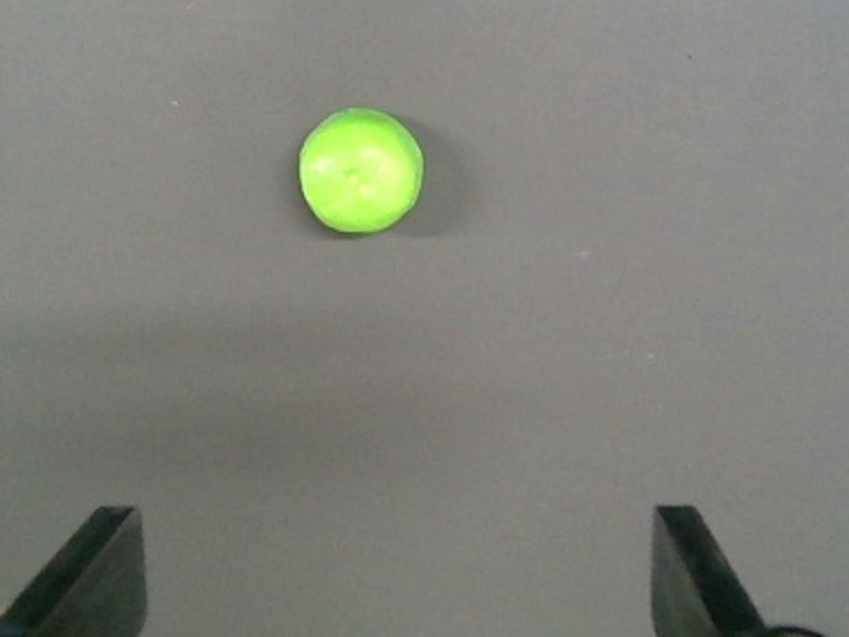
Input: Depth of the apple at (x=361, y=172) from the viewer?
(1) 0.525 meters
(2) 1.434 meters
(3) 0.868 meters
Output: 1
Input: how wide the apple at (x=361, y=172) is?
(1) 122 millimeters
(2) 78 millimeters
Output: 2
